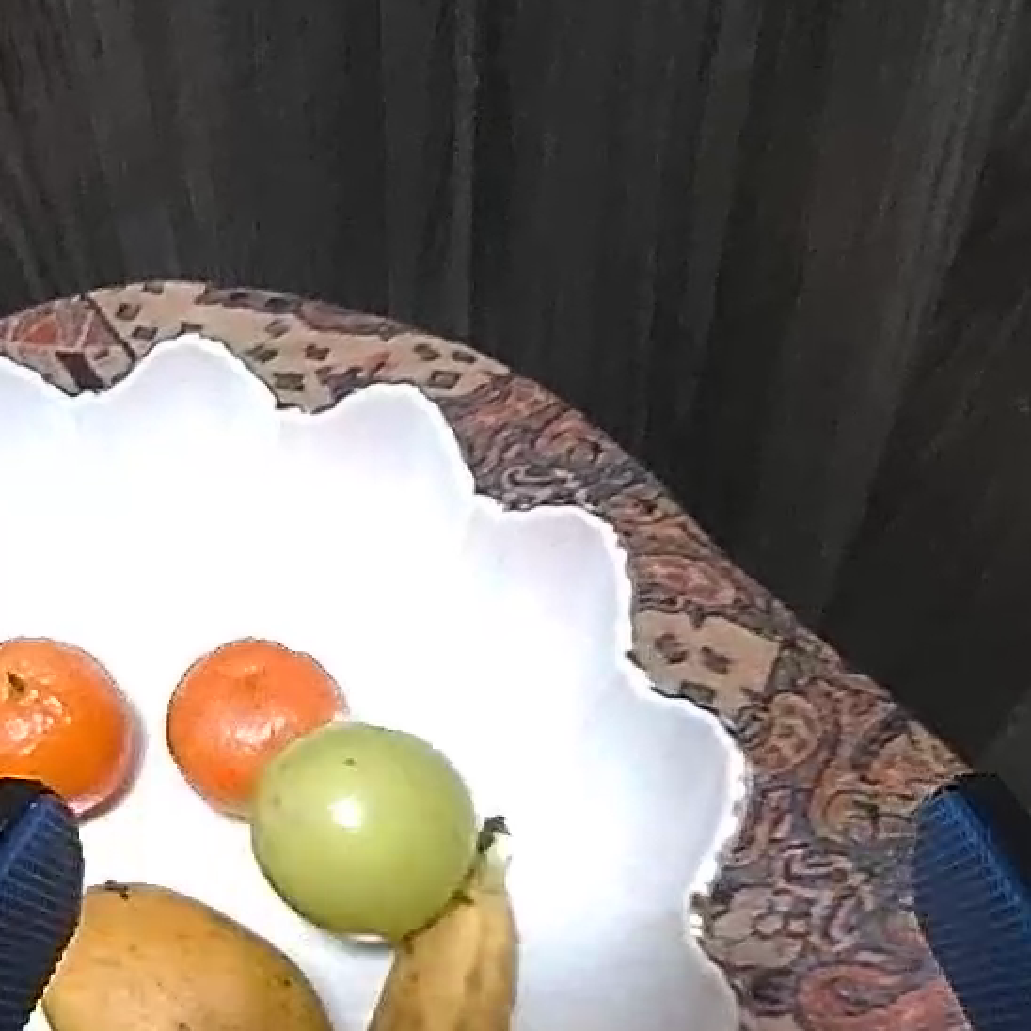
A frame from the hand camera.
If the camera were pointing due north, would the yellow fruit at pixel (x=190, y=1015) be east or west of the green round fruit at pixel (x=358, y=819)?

west

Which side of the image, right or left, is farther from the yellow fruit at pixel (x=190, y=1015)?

right

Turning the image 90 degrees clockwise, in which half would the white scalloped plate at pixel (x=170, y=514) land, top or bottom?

top

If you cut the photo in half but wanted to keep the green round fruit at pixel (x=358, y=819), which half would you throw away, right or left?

right

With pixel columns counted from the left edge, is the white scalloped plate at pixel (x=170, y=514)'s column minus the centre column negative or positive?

negative

